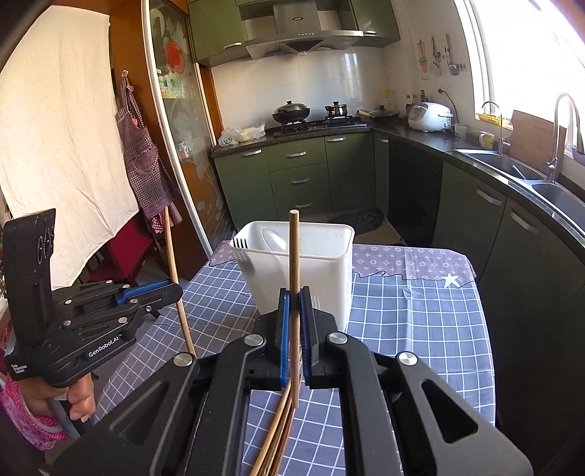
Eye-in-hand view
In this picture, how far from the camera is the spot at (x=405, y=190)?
4.2 feet.
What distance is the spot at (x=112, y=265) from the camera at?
3.4 feet.
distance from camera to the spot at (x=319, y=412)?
0.7 feet.
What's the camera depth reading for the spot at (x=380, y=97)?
5.9 feet.
